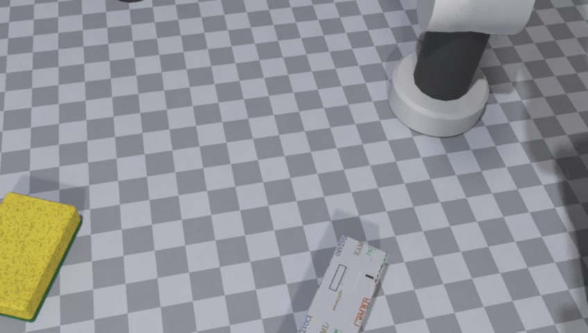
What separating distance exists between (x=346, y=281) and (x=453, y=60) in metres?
0.23

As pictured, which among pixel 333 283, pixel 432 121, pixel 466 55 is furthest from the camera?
pixel 432 121

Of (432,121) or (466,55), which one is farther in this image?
(432,121)

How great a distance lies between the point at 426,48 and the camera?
0.59 metres

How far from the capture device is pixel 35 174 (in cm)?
58.5

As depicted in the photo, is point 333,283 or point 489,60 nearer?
point 333,283

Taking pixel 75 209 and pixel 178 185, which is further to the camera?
pixel 178 185

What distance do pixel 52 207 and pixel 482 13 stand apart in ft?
1.31

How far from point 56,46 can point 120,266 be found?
287 millimetres

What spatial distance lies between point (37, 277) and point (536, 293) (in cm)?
41.8

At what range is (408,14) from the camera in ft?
2.44

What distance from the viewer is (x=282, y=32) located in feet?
2.34

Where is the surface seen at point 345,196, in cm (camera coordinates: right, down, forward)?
(4.9, 2.9, 58.8)

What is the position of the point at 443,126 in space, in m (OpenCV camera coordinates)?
(0.149, -0.040, 0.618)

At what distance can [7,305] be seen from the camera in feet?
1.58

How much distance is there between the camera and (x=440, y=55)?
57.6cm

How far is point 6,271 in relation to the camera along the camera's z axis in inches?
19.55

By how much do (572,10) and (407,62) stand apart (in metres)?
0.27

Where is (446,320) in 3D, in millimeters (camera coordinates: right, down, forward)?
(128, 129, 520)

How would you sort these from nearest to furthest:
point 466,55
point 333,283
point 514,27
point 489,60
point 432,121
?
point 333,283 < point 514,27 < point 466,55 < point 432,121 < point 489,60

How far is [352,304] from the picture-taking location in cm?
48.6

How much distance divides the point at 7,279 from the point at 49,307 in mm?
41

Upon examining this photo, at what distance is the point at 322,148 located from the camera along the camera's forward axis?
0.62m
